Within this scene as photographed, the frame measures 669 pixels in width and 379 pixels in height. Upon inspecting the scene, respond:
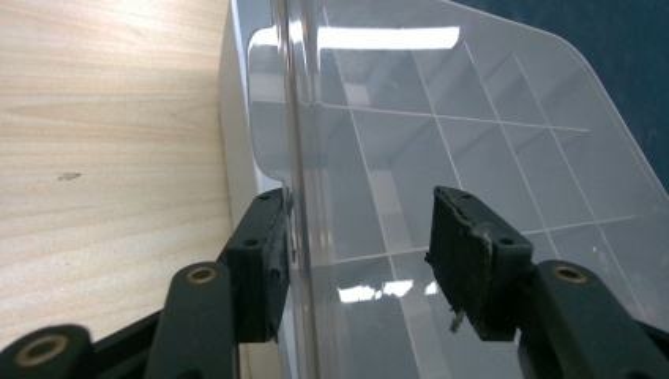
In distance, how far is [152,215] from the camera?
175 mm

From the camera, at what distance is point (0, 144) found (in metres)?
0.159

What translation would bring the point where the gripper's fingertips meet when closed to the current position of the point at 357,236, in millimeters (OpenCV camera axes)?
(4, 20, 92)

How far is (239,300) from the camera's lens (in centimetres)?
7.3

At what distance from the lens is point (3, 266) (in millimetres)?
143

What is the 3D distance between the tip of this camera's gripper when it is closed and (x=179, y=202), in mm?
117

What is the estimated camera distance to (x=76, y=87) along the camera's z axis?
0.183 meters

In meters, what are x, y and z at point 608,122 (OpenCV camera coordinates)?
(0.216, -0.053, 0.269)

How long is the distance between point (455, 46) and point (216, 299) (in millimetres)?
250

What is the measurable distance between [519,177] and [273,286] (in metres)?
0.228

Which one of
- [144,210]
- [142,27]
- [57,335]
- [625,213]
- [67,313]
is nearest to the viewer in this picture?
[57,335]

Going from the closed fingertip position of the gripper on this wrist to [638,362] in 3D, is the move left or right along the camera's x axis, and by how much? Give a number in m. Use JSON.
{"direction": "right", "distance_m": 0.033}

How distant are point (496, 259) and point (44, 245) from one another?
0.598 ft

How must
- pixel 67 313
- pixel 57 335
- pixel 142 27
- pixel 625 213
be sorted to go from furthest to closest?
pixel 625 213 > pixel 142 27 > pixel 67 313 > pixel 57 335

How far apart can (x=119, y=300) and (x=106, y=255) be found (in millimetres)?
22

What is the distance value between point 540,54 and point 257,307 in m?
0.298

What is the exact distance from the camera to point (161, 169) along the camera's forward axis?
186 millimetres

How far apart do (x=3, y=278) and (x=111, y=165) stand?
6.4 cm

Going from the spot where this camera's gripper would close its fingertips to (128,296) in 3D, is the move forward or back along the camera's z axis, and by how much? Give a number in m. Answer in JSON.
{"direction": "forward", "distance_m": 0.044}

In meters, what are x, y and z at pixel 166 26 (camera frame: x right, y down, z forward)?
(-0.110, -0.107, 0.223)

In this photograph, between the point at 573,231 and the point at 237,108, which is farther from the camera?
the point at 573,231

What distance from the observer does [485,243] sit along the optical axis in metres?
0.073

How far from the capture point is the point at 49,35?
0.188 m

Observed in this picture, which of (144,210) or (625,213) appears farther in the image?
(625,213)

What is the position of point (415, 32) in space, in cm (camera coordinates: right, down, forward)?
(5.6, -10.9, 23.6)

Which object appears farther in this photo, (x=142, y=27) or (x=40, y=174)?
(x=142, y=27)

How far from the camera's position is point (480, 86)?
255 millimetres
